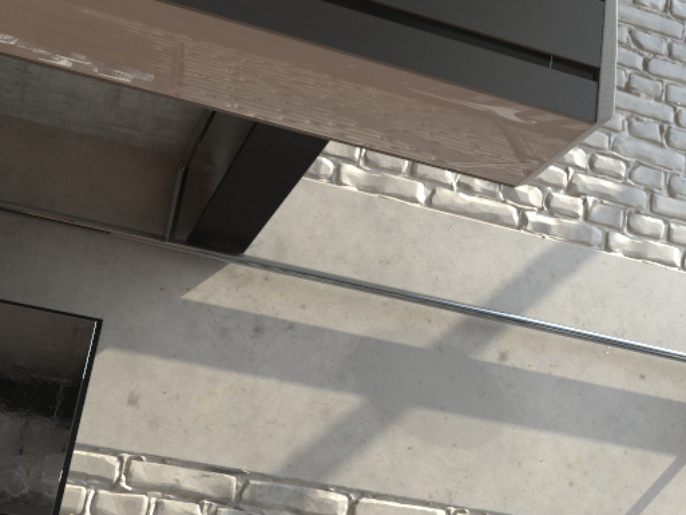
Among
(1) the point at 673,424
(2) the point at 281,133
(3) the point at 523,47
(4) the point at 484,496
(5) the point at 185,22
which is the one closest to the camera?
(5) the point at 185,22

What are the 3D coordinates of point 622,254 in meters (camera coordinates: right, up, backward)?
(0.81, 0.01, -3.39)

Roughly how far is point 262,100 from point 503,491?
251 centimetres

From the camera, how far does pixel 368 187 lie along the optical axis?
10.5 ft

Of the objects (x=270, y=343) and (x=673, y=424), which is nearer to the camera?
(x=270, y=343)

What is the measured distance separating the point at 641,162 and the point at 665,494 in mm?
975

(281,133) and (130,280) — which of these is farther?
(130,280)

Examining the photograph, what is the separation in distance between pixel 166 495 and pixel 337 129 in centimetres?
224

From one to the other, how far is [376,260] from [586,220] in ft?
2.19

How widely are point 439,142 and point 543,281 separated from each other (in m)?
2.60

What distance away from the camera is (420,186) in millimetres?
3257

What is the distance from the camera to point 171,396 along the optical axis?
2910 mm

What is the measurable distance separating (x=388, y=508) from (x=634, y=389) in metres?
0.80

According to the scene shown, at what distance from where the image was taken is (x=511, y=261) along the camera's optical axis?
327 centimetres

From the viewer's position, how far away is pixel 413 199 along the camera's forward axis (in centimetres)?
324

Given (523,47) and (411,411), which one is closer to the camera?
(523,47)

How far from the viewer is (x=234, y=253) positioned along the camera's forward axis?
2996 millimetres

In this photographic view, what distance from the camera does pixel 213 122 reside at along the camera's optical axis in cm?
284

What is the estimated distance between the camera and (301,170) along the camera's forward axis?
8.09ft

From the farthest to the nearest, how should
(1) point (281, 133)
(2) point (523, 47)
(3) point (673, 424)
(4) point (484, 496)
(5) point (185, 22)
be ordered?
(3) point (673, 424), (4) point (484, 496), (1) point (281, 133), (2) point (523, 47), (5) point (185, 22)

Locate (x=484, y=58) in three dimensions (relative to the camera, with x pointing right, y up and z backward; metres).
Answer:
(0.08, 0.11, -0.67)

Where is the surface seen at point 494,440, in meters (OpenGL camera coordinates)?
(0.40, -0.48, -3.11)

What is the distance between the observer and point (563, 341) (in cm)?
325
